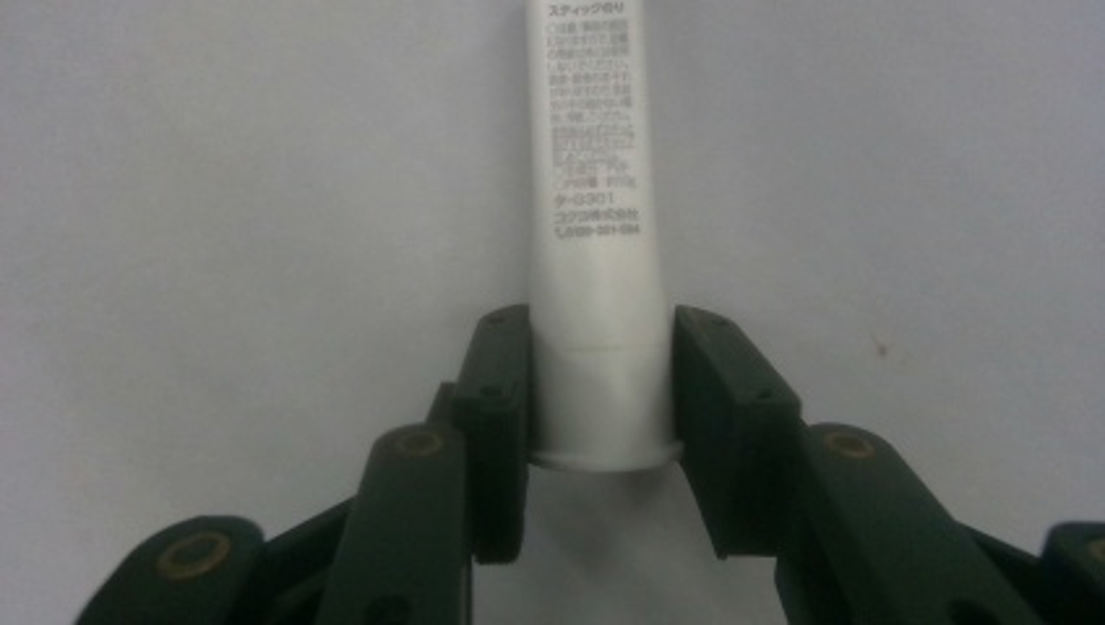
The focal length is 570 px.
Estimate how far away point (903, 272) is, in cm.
11.3
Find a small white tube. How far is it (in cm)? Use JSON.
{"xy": [600, 313], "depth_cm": 7.5}
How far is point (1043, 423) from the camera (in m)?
0.113
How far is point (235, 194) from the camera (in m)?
0.112
